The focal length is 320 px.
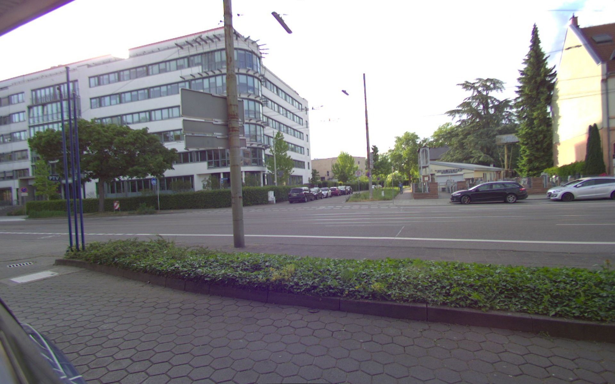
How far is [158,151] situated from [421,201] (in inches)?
1004

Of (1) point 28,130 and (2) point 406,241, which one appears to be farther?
(1) point 28,130

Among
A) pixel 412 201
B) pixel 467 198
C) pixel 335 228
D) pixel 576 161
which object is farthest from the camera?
pixel 576 161

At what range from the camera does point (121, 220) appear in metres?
26.2

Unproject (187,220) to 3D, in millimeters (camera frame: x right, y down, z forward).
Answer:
(-7959, 1951, 22067)

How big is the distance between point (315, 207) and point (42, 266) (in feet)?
70.7

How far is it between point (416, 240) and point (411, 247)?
1.55 m

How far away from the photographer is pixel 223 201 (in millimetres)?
32084

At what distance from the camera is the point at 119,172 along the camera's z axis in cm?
3076

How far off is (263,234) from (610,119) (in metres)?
30.8

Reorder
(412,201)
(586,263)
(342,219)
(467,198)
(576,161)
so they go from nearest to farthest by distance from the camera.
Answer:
(586,263), (342,219), (467,198), (412,201), (576,161)

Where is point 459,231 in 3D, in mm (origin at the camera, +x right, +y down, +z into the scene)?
(5208, 1317, 10626)

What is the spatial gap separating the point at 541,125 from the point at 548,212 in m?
30.5

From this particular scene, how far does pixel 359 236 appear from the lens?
36.4 feet

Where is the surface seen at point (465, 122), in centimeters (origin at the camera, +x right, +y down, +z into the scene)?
(3893, -1591, 7649)

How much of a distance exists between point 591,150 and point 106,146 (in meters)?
42.3

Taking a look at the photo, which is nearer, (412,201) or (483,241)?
(483,241)

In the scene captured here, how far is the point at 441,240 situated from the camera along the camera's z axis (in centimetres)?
950

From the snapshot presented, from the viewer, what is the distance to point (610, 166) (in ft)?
86.2

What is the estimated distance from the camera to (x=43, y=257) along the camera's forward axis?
9656mm

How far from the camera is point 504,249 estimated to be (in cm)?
800

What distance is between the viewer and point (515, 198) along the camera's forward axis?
22062 mm

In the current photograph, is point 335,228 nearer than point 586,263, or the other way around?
point 586,263
